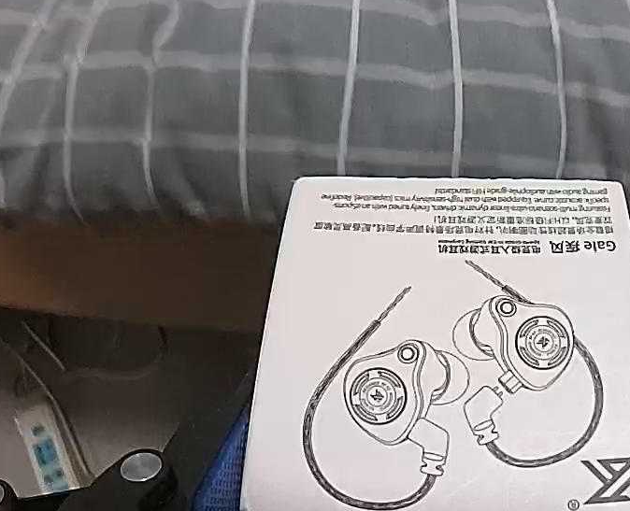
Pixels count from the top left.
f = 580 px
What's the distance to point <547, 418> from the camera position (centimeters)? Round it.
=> 8 cm.
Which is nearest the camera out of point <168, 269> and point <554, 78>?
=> Point <554, 78>.
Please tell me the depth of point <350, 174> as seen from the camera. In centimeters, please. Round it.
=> 25 cm.
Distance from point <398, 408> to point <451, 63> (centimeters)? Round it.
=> 19 cm.
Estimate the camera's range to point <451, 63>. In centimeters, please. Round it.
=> 24 cm.
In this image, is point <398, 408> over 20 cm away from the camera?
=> Nope.
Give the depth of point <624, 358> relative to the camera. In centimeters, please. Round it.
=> 9 cm.
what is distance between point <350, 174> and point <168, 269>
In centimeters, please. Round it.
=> 18 cm.
